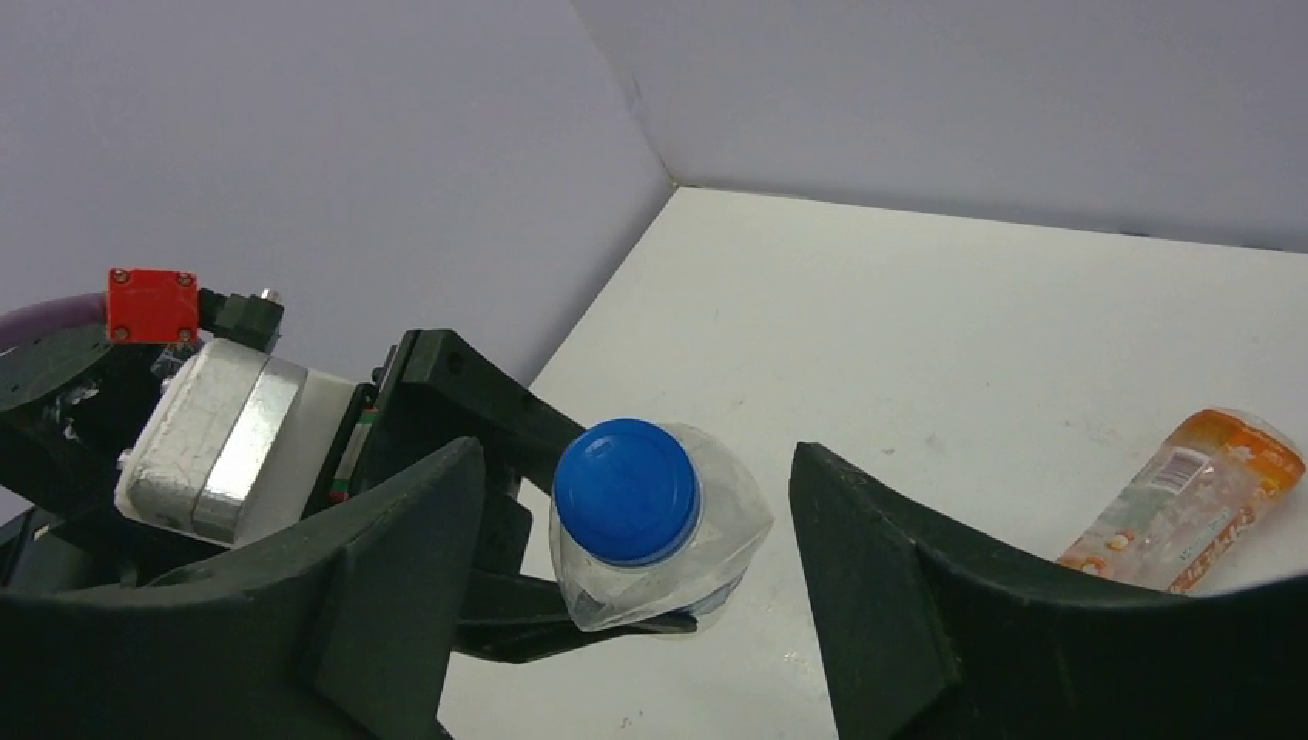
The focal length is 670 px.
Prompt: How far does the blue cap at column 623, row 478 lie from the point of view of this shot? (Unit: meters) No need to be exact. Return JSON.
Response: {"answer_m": 0.14}

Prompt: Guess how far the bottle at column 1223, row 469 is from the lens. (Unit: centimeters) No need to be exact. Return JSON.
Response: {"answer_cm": 41}

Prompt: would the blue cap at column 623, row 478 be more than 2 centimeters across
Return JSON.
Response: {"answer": true}

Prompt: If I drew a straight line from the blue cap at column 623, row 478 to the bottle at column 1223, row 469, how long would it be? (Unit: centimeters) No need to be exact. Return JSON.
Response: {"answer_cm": 46}

